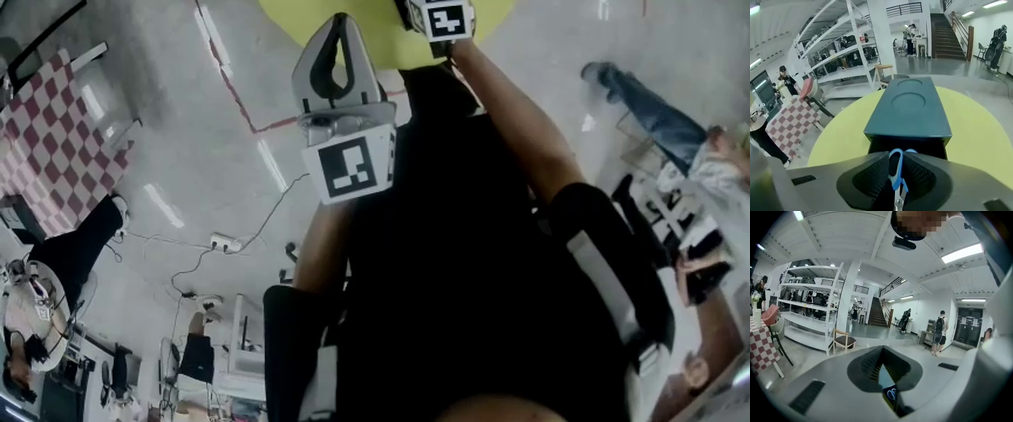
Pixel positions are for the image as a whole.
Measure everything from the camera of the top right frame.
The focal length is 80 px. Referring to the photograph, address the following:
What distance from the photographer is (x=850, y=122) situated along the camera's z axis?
0.951ft

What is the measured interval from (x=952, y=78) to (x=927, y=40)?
217.1 centimetres

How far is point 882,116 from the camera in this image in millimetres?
165

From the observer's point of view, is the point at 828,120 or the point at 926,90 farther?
the point at 828,120

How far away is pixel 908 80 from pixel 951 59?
317.4 cm

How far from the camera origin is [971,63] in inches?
60.90

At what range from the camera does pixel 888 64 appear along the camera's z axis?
157.0 centimetres

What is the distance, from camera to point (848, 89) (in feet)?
6.87

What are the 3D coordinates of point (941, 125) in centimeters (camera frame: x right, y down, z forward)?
(9.3, 3.1, 11.1)

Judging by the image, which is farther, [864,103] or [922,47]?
[922,47]

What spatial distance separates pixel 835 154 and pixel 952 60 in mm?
3203

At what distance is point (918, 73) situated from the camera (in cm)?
147.0

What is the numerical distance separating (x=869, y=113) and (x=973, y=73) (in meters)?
2.17

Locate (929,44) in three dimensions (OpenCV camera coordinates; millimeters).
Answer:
(1507, -2072, 2193)

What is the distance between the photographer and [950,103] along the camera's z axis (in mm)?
222

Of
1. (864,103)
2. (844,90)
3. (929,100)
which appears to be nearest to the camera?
(929,100)

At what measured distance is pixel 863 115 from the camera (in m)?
0.30
